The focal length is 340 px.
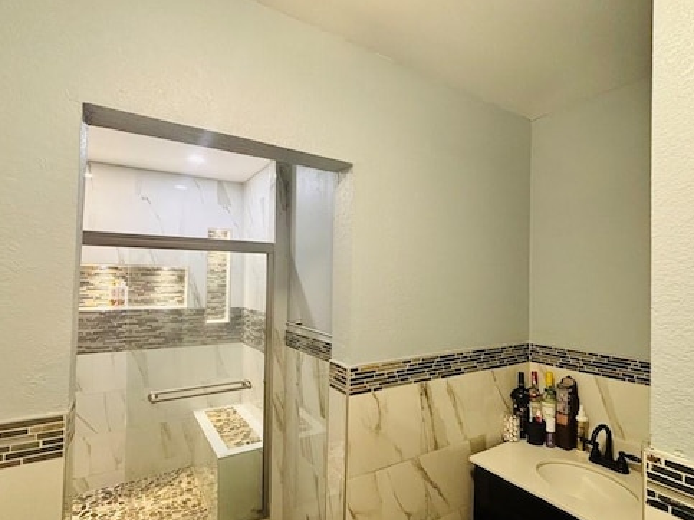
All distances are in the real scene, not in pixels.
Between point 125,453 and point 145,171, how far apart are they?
6.15ft

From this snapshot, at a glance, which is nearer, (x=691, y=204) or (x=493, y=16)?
(x=691, y=204)

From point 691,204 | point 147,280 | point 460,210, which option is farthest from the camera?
point 147,280

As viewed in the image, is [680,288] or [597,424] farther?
[597,424]

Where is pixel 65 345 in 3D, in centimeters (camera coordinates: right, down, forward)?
(-61, 19, 81)

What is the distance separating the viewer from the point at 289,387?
1.91 m

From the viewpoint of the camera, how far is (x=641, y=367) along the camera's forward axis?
1.14m

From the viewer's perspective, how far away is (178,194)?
2.65 m

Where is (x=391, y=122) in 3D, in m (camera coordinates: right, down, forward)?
(0.17, -0.49, 1.24)

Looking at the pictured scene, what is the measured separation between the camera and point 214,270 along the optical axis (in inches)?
99.4

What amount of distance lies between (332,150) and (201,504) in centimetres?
220

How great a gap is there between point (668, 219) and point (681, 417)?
331 mm

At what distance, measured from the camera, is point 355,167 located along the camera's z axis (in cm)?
117

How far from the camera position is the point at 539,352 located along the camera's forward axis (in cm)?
150

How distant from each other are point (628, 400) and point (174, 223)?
281 cm

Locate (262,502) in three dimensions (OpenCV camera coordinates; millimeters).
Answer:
(-469, 1393, 1963)

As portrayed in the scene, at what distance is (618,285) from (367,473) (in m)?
1.18

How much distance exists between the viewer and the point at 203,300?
2.54 metres

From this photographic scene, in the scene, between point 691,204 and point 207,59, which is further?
point 207,59

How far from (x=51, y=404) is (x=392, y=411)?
3.00ft

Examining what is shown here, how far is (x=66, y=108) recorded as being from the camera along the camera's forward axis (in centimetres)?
83

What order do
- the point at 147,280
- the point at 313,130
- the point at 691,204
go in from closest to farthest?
the point at 691,204
the point at 313,130
the point at 147,280

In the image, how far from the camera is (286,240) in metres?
2.05
